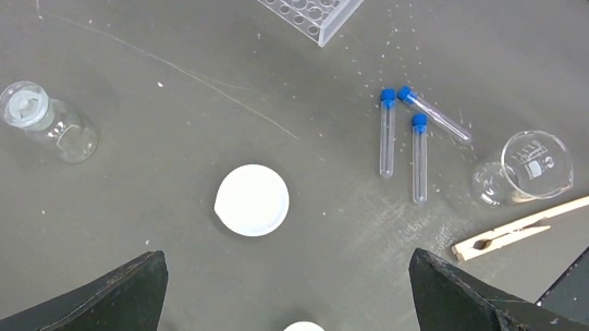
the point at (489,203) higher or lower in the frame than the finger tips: higher
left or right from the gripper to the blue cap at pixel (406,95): right
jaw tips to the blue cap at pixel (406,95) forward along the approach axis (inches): 10.7
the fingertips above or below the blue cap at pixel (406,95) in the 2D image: below
